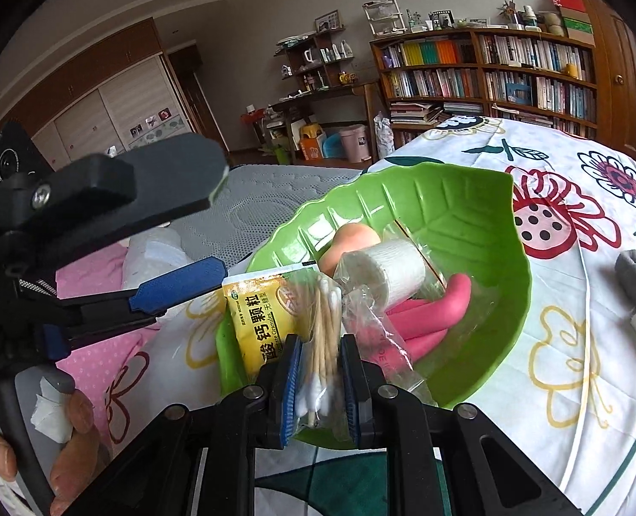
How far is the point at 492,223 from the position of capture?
0.550 ft

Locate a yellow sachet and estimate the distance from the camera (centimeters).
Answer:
(257, 319), 12.8 centimeters

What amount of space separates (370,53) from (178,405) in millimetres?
2485

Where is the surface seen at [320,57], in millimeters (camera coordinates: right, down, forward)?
(9, -1845, 1881)

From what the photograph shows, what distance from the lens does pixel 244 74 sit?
2.872 metres

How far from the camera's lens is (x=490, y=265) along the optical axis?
15.3 centimetres

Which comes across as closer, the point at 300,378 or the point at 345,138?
the point at 300,378

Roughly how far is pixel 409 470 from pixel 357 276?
100mm

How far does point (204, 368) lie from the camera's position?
0.177 m

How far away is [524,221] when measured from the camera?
17.7 cm

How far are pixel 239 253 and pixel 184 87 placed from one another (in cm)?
475.1

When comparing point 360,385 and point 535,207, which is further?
point 535,207

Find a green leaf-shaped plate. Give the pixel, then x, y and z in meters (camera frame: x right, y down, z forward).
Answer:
[453,213], at (0.115, -0.040, 0.200)

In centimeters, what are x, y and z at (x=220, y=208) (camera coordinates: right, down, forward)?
(-52.7, -27.2, 133.9)

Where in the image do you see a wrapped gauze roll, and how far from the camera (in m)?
(398,268), 0.129 m

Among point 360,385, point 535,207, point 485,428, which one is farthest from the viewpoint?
point 535,207

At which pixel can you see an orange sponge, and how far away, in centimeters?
[351, 238], 17.3 centimeters

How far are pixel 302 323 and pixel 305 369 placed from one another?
2.8 cm

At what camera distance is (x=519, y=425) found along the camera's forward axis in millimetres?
82

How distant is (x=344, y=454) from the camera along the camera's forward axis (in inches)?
4.19

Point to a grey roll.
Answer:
(635, 277)

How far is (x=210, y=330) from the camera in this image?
8.09 inches
